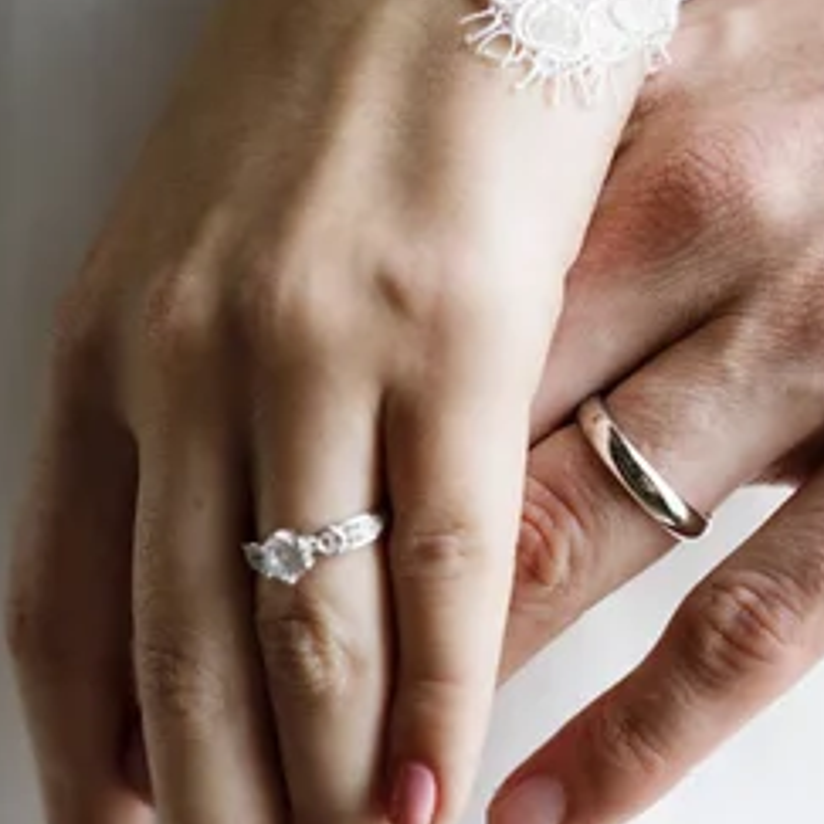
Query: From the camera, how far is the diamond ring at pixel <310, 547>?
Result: I'd say 39.5 centimeters.
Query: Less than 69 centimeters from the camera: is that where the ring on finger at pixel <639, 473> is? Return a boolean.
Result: true
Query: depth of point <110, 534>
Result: Somewhere near 42.1 centimeters.
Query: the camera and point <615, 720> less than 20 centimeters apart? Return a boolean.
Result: false
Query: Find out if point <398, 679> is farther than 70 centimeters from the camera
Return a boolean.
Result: false
